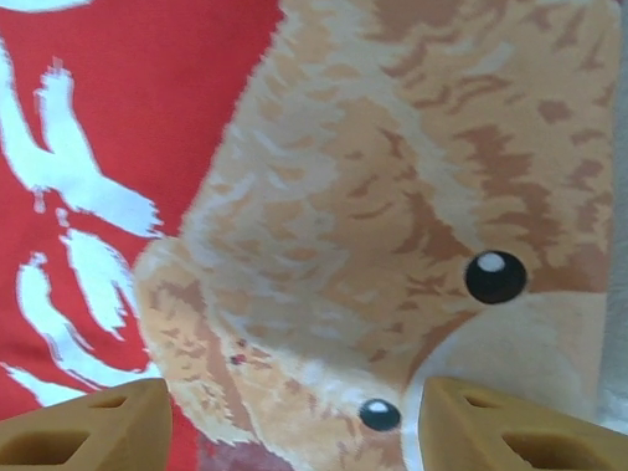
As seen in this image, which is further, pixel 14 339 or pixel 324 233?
pixel 14 339

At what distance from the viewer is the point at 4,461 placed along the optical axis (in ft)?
0.21

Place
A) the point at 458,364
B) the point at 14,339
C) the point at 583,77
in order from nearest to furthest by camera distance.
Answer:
the point at 583,77 → the point at 458,364 → the point at 14,339

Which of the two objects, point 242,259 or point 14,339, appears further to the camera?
point 14,339

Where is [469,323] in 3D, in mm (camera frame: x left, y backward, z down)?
(-27, -87, 15)

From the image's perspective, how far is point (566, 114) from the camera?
7.0 cm

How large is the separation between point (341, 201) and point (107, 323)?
8.1 cm

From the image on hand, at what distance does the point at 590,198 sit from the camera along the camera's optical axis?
0.07 meters

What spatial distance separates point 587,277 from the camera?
0.08m

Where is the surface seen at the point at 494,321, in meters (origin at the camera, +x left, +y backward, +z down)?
(-0.031, -0.085, 0.015)

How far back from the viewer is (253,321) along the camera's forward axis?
3.99 inches

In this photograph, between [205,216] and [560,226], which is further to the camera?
[205,216]

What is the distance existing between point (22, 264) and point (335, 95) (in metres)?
0.11

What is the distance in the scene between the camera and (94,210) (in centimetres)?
11.7

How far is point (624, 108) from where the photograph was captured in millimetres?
84

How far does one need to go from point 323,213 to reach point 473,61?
3.3cm

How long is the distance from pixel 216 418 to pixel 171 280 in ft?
0.11

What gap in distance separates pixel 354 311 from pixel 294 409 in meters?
0.03

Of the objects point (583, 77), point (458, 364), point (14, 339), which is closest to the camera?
point (583, 77)

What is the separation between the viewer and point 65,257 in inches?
5.05

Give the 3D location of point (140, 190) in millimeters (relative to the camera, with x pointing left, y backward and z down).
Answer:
(39, -107, -10)

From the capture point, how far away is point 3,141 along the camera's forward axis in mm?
124

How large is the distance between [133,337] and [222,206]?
0.05 meters
